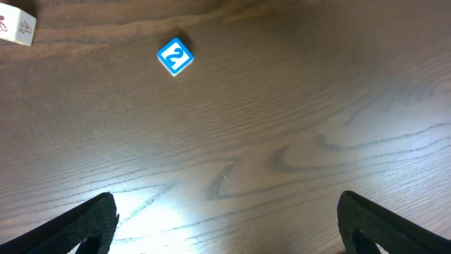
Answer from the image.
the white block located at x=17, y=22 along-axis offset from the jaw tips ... 167 mm
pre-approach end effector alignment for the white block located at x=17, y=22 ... 199 mm left and 71 mm up
